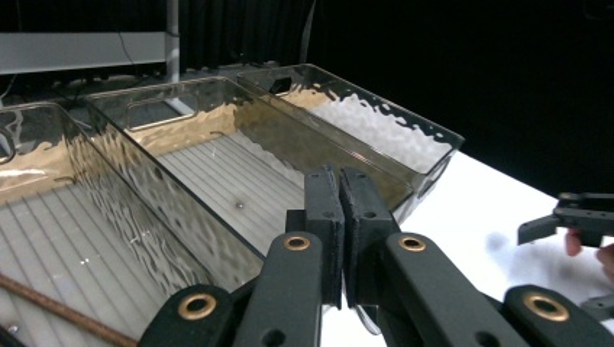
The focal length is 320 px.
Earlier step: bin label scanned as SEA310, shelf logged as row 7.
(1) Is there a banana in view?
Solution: No, there isn't one.
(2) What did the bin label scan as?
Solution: The bin label scanned as SEA310.
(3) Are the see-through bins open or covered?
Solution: The see-through bins are open at the top.
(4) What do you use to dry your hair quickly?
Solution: A hairdryer
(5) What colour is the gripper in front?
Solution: Black or dark grey
(6) From point [80, 230], how far is the thin brown rod @ [58, 310], in centimeters?
Solution: 7.0 cm
